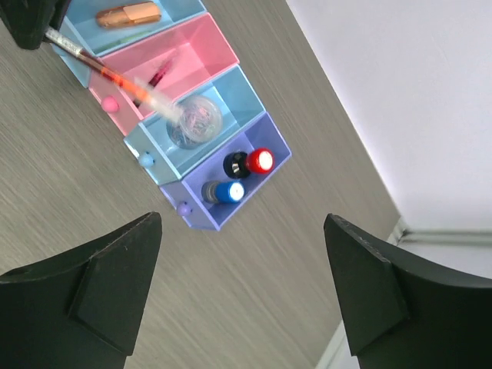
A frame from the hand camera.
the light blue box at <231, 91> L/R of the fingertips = left
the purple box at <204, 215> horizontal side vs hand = left
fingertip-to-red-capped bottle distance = 28.3 cm
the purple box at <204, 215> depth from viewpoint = 35.3 cm
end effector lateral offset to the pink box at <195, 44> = left: 7.4 cm
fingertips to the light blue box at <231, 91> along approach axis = 30.4 cm
